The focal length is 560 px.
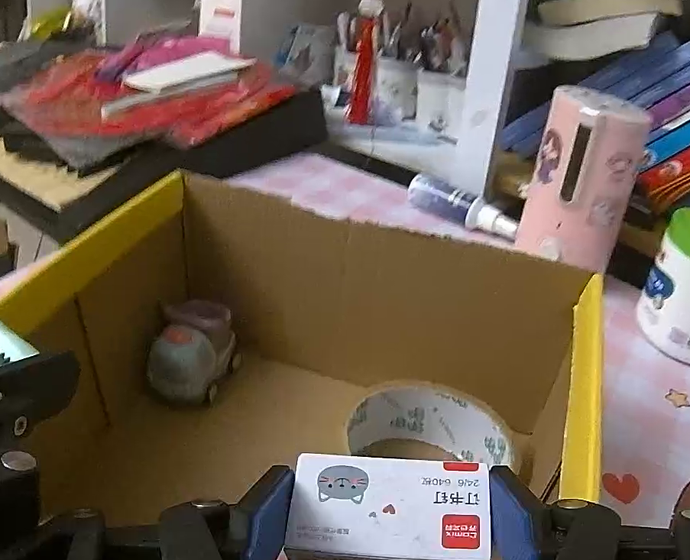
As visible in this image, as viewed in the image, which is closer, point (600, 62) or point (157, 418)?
point (157, 418)

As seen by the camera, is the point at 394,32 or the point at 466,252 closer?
the point at 466,252

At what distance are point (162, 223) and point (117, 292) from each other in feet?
0.158

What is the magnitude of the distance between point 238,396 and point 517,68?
1.321 ft

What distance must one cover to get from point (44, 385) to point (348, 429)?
6.23 inches

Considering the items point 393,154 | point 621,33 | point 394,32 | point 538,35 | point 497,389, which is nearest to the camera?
point 497,389

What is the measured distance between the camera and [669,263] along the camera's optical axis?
14.94 inches

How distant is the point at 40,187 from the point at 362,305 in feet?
1.382

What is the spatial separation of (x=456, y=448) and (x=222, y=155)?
1.341 feet

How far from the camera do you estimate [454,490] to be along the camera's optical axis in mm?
129

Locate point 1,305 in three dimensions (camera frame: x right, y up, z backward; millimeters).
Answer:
(-142, -7, -204)

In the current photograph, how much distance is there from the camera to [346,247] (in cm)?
29.7

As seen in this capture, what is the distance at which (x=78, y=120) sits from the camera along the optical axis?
0.577 m

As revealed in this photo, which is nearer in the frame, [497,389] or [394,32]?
[497,389]

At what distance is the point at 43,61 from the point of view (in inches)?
34.92

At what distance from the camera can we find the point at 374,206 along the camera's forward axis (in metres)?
0.561

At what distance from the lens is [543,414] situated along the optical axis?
0.287 meters

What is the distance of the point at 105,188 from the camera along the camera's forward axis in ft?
1.715

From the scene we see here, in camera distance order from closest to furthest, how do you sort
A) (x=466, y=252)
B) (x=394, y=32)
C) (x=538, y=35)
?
(x=466, y=252) < (x=538, y=35) < (x=394, y=32)

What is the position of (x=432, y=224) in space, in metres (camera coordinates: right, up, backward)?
(0.082, 0.053, -0.535)

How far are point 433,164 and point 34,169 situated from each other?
0.470m

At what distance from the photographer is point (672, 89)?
0.468 meters

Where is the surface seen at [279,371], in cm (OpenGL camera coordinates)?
(-4.1, -5.6, -34.8)
